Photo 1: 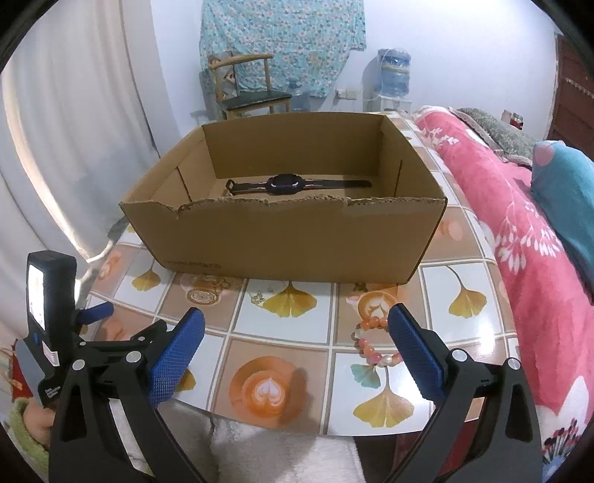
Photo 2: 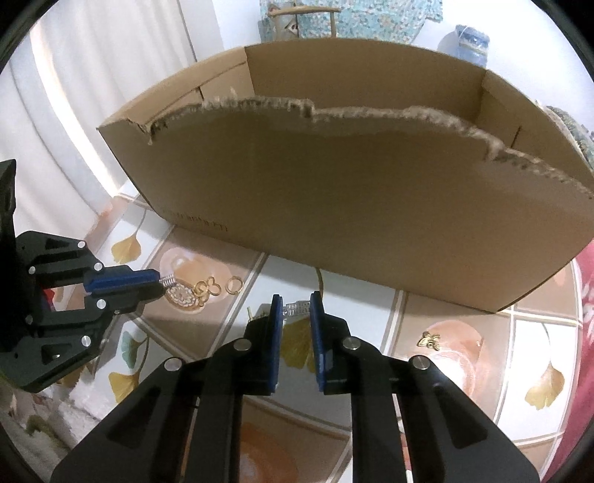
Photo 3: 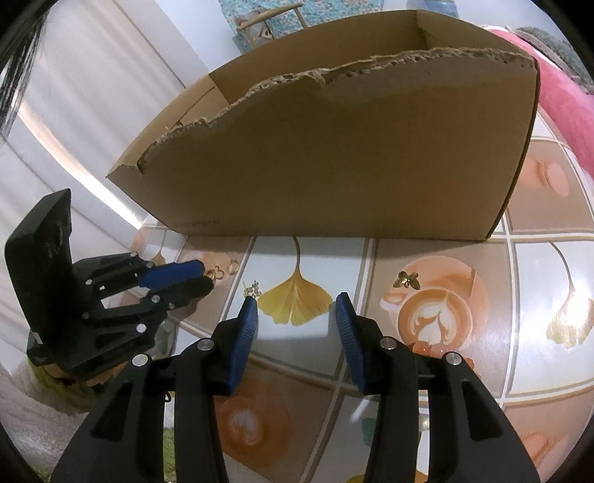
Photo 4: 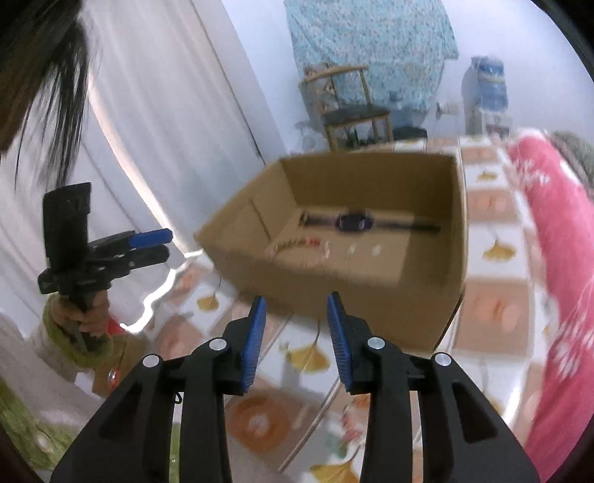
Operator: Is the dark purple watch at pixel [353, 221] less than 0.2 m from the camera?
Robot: No
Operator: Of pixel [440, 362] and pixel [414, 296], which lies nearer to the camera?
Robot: The closer one is pixel [440, 362].
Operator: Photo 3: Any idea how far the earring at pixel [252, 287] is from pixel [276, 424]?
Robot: Somewhere around 0.097 m.
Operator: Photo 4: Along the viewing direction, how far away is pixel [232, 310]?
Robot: Estimated at 0.313 m.
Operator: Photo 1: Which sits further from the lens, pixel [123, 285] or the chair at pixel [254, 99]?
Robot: I'd go with the chair at pixel [254, 99].
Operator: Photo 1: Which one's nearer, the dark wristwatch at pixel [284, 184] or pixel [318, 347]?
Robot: The closer one is pixel [318, 347].
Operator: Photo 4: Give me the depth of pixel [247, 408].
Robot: Somewhere near 0.198 m.
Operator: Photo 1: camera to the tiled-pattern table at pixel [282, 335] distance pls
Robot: Estimated at 0.200 m.
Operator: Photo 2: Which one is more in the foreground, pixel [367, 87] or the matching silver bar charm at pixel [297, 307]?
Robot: The matching silver bar charm at pixel [297, 307] is closer to the camera.
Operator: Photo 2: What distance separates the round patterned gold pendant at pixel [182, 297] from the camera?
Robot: Roughly 0.148 m from the viewpoint.
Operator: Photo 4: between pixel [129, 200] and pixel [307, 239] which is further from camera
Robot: Pixel [129, 200] is more distant.
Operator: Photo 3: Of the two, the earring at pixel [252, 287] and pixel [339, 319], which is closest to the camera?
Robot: I'd say pixel [339, 319].
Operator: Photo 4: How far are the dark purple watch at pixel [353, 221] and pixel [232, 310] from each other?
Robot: It's about 0.226 m.
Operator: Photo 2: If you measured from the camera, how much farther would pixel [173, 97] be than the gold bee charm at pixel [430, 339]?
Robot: Approximately 0.042 m.
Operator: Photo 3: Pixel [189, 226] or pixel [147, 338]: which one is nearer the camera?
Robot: Pixel [147, 338], I think.
